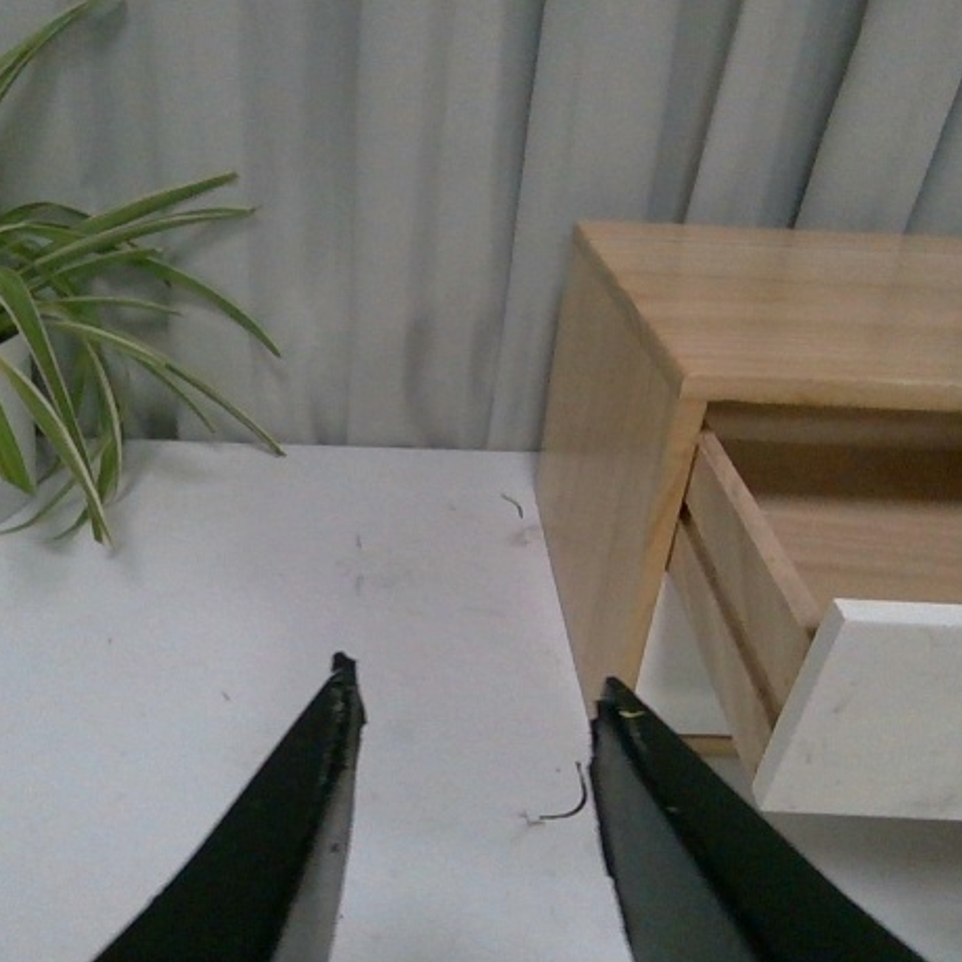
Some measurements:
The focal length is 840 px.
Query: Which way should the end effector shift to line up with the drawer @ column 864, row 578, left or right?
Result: Relative to my fingers, the drawer @ column 864, row 578 is on my right.
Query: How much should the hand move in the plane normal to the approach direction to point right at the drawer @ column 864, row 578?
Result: The in-plane displacement from the gripper axis to the drawer @ column 864, row 578 amounts to 19.6 centimetres right and 13.9 centimetres down.
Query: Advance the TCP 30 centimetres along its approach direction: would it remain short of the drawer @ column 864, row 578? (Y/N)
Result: N
